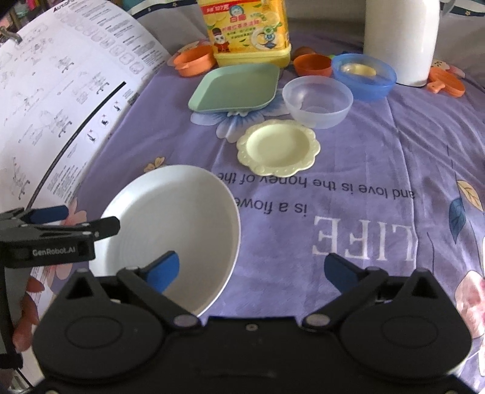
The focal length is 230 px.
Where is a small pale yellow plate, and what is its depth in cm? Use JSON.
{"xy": [278, 147], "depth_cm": 26.9}
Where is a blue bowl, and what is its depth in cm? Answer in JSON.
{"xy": [364, 76], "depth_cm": 32.0}
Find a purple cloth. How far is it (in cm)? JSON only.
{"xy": [364, 145], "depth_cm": 25.0}
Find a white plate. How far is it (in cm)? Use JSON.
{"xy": [170, 224], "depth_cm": 23.0}
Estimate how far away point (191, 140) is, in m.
0.308
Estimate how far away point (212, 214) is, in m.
0.221
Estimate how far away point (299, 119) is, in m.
0.263
